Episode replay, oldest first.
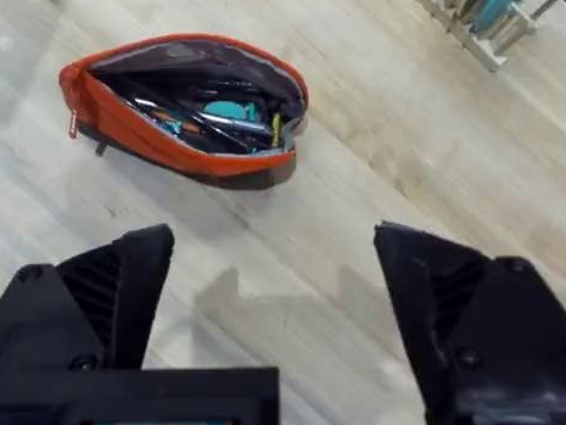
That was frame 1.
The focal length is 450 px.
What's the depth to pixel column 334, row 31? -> 0.491 m.
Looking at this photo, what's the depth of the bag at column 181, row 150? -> 0.370 m.
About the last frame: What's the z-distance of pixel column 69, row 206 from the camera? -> 0.434 m.
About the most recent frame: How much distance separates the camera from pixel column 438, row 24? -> 0.508 m.
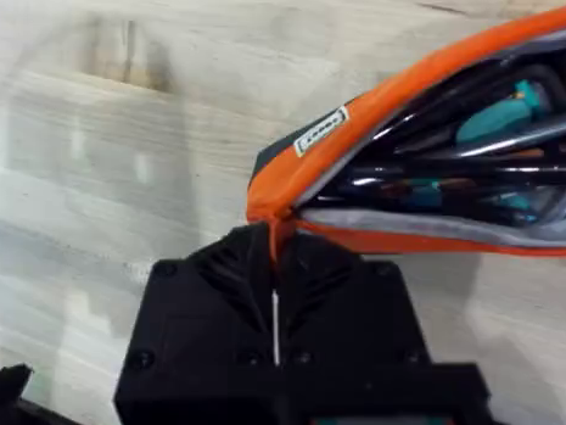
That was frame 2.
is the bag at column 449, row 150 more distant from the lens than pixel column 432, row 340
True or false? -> False.
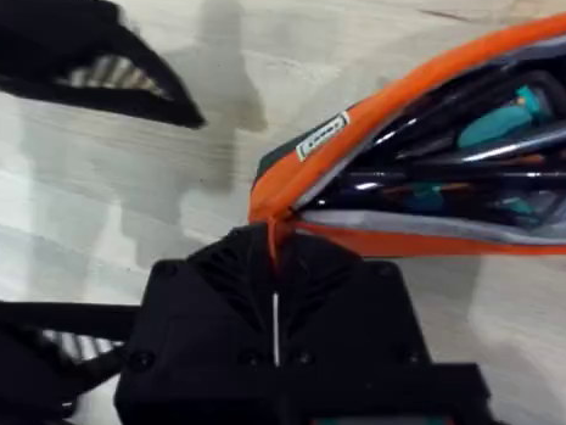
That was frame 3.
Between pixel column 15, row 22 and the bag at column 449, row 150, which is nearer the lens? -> Pixel column 15, row 22.
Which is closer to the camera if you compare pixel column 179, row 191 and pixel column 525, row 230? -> Pixel column 525, row 230.
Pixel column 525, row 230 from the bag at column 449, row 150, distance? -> 0.063 m.
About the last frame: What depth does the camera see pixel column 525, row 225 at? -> 0.238 m.
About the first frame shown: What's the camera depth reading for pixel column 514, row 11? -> 0.450 m.
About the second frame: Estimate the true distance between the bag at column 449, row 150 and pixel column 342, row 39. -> 0.105 m.
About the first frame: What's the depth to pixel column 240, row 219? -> 0.452 m.
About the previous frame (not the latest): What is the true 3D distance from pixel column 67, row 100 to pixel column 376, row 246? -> 0.273 m.
